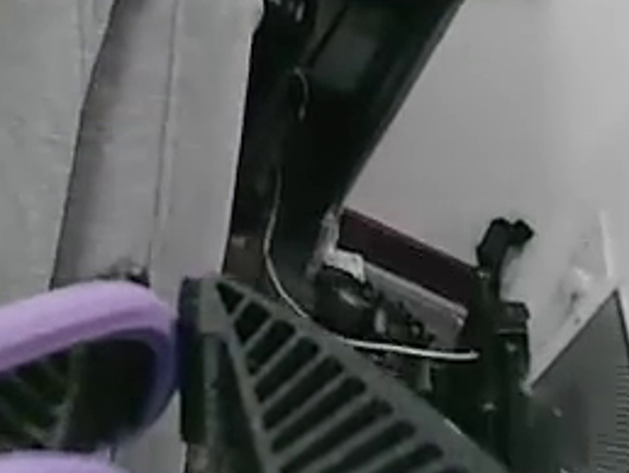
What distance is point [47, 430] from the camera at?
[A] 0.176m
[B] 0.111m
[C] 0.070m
[B] 0.111m
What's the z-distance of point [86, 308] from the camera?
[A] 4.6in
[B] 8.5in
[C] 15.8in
[A] 4.6in
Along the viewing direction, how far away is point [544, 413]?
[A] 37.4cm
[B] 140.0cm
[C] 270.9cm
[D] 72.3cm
[B] 140.0cm
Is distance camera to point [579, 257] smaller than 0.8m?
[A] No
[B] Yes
[A] No
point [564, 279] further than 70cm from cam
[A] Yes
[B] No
[A] Yes
